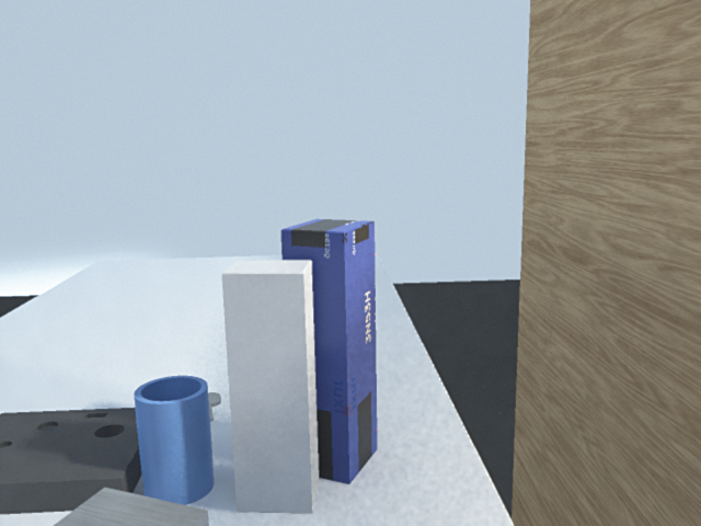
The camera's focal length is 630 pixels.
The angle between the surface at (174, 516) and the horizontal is 0 degrees.
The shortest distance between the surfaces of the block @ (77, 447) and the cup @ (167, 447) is 0.7 cm.
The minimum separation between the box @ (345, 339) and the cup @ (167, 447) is 5.3 cm.
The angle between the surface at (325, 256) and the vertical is 0 degrees.
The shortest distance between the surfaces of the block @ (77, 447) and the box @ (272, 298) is 7.4 cm.
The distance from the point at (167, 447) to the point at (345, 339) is 13.2 cm.
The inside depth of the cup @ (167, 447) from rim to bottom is 6.5 cm.
